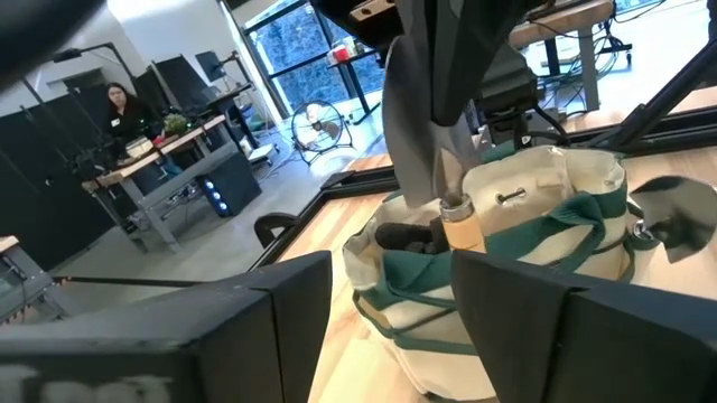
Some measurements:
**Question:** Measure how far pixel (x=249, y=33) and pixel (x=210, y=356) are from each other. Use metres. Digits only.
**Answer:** 5.935

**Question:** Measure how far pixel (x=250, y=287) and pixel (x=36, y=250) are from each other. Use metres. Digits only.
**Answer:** 4.761

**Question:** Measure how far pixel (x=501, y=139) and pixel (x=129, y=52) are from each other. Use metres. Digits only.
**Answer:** 5.064

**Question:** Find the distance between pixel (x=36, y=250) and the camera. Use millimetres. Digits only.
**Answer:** 3559

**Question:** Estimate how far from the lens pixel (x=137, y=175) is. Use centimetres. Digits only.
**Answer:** 328.3

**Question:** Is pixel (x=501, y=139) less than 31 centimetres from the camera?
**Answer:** no

